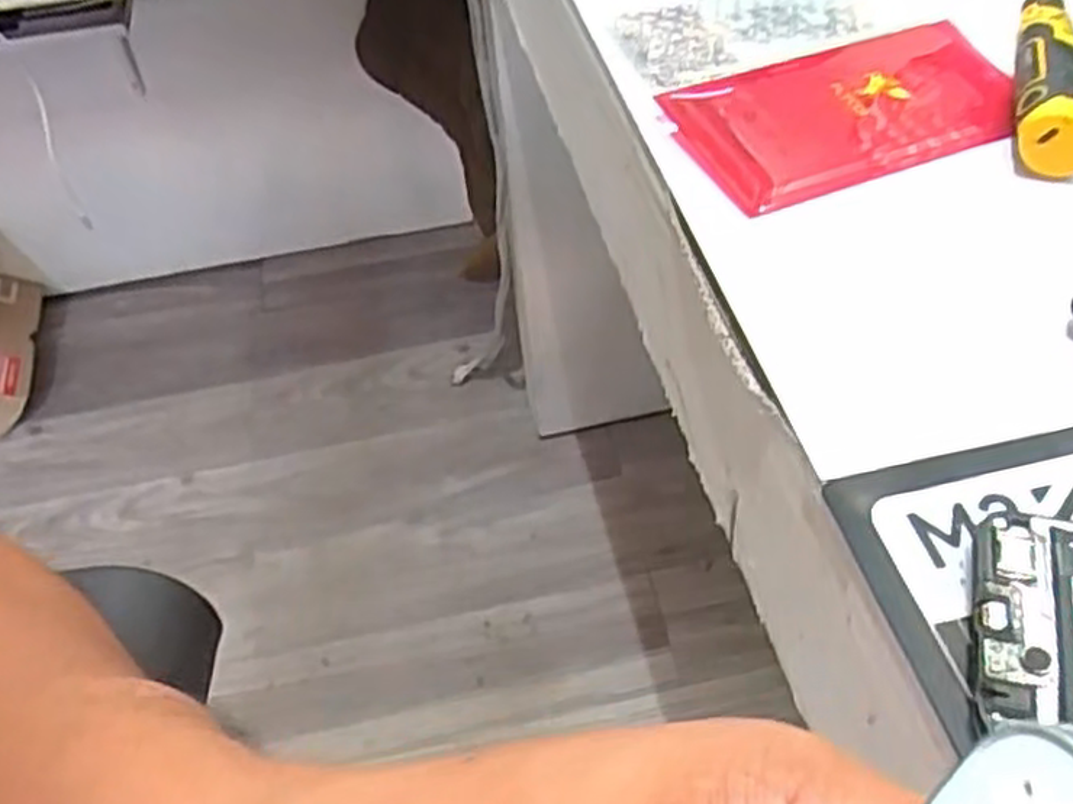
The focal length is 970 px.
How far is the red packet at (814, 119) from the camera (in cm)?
44.0
